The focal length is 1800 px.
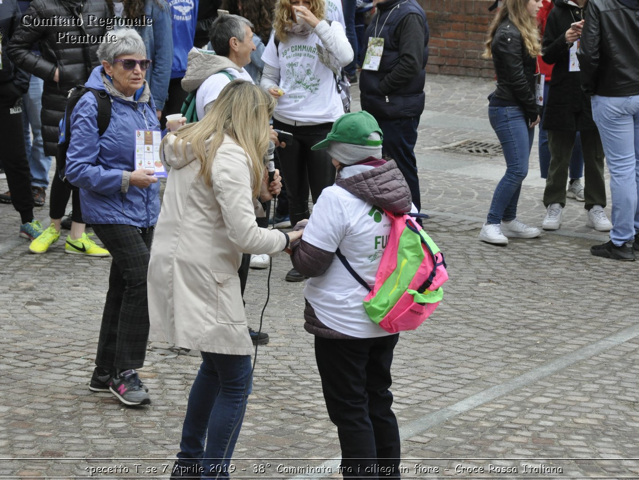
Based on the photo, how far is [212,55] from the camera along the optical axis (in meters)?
10.8

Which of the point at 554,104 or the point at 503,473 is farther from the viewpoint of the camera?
the point at 554,104

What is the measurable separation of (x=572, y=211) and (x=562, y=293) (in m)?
4.71

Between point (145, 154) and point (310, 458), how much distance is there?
1983mm

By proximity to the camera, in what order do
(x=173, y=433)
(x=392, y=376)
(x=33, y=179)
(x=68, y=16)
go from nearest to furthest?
(x=173, y=433) → (x=392, y=376) → (x=68, y=16) → (x=33, y=179)

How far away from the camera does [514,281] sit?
14.1 meters

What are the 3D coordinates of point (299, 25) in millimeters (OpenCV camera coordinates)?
(-148, -1557, 13055)

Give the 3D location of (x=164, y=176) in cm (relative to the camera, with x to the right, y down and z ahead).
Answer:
(-82, -33, 948)

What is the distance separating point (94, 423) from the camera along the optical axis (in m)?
9.13

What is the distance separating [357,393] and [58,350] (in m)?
4.01

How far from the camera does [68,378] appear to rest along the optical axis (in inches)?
403

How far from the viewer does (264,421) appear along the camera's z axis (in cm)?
928

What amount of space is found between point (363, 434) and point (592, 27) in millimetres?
7731

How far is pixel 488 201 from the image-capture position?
1873cm

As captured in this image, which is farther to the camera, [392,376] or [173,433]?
[392,376]

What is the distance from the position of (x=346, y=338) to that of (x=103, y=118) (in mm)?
2650

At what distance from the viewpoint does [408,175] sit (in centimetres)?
1567

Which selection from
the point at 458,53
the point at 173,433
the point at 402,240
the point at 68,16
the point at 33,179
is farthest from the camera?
the point at 458,53

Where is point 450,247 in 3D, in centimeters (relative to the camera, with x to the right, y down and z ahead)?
(114, 7, 1571)

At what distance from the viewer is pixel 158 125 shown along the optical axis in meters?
9.97

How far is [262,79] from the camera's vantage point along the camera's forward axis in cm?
1381

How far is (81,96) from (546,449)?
3057 mm

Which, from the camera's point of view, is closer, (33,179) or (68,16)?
(68,16)
